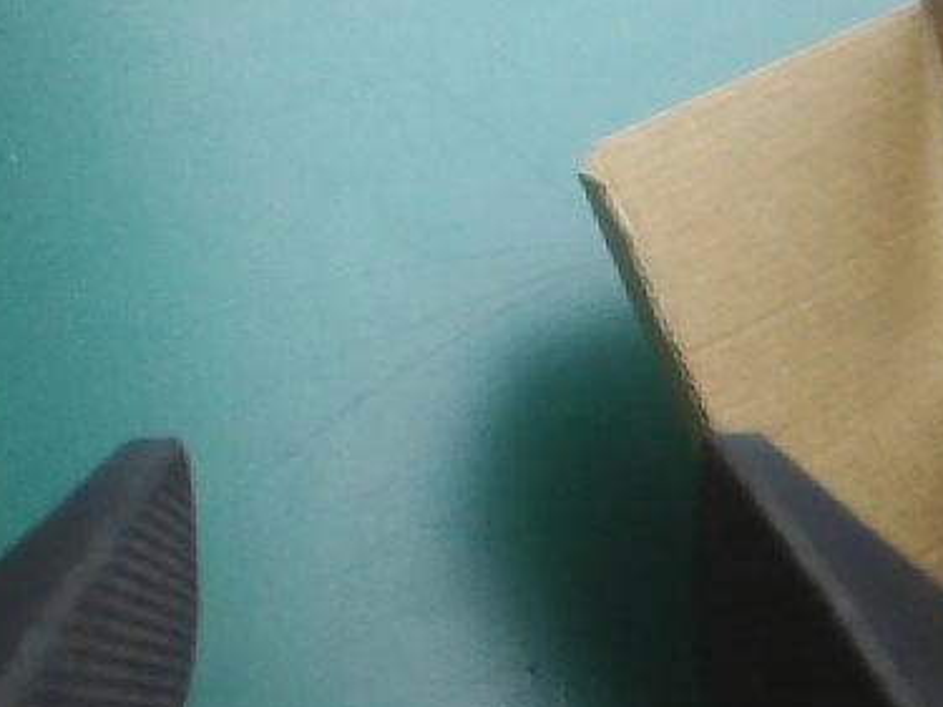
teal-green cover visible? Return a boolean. True
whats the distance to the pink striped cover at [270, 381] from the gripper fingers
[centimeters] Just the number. Not visible.
